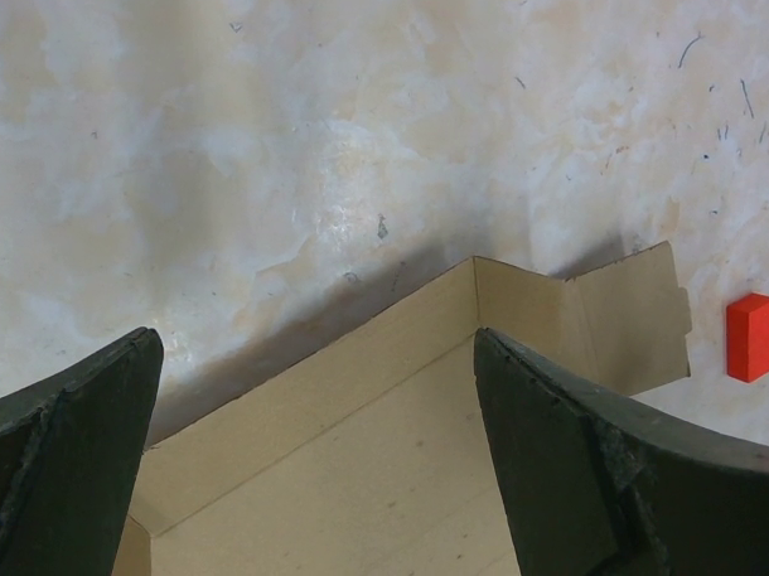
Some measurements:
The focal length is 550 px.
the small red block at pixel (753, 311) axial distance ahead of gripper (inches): 4.2
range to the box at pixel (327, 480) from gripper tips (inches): 5.2
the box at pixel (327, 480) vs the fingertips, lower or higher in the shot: lower
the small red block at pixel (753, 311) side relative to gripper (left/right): right
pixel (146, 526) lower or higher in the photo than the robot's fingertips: lower
